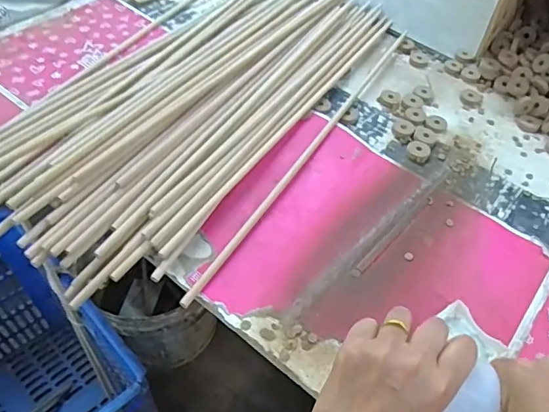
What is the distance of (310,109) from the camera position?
0.752 metres

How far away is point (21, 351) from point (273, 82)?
862 mm

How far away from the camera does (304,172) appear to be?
2.217ft

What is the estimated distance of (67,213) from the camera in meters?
0.560

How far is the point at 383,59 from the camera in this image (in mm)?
866

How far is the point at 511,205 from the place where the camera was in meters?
0.666

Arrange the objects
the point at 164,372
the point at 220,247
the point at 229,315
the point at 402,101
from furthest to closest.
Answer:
1. the point at 164,372
2. the point at 402,101
3. the point at 220,247
4. the point at 229,315

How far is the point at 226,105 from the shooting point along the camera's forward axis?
27.82 inches

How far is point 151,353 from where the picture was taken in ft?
3.428

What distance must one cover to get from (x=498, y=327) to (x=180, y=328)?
0.631 m

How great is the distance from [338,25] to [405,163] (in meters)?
0.325

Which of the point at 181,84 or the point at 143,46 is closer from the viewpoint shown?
the point at 181,84

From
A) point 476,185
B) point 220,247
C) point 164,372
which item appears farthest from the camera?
point 164,372

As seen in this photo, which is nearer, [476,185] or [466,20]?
[476,185]

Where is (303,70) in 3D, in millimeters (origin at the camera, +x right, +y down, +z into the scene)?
(47, -217, 782)

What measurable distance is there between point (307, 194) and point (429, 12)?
0.554 metres

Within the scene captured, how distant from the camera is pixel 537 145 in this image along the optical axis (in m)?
0.747

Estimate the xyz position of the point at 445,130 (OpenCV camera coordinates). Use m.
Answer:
(0.270, -0.119, 0.757)

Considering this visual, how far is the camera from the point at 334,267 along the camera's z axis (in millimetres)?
584

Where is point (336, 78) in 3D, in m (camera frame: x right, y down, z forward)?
(0.104, -0.211, 0.803)

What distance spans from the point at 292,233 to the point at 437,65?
0.473 meters

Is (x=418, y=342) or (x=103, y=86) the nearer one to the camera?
(x=418, y=342)

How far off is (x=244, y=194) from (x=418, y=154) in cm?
27.4
